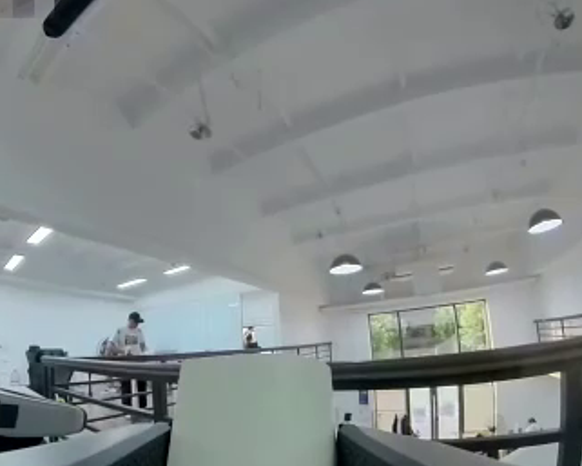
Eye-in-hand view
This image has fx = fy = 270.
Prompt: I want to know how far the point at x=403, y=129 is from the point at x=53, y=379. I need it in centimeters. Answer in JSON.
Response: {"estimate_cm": 454}

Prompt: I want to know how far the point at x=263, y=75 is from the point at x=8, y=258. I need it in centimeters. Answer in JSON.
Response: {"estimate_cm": 556}

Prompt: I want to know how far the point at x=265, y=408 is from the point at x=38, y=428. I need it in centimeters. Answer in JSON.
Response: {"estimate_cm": 21}

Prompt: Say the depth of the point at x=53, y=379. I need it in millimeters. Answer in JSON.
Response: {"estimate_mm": 1431}

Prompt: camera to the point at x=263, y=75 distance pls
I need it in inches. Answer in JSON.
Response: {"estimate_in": 106}

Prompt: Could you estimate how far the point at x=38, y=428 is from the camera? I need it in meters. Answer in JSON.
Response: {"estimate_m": 0.12}

